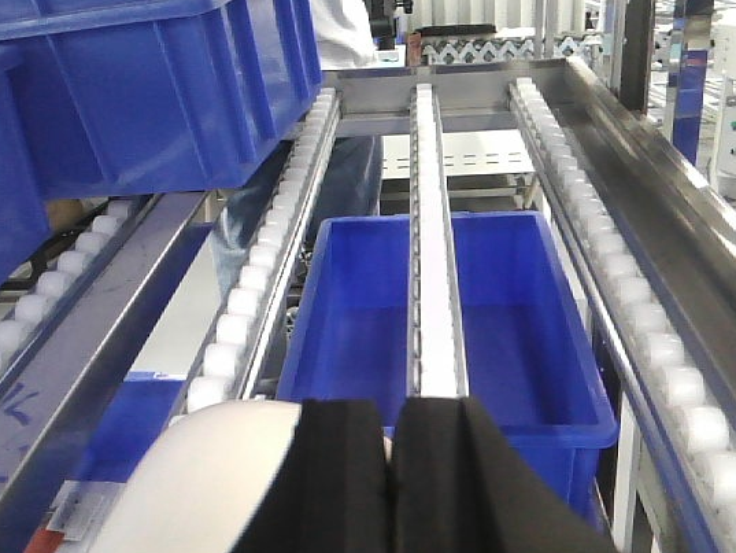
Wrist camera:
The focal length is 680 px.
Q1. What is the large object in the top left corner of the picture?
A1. A blue plastic bin

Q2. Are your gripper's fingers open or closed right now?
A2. Closed, or very nearly so

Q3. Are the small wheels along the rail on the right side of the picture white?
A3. Yes, the wheels along that rail are white.

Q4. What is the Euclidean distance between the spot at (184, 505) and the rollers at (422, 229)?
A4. 422 mm

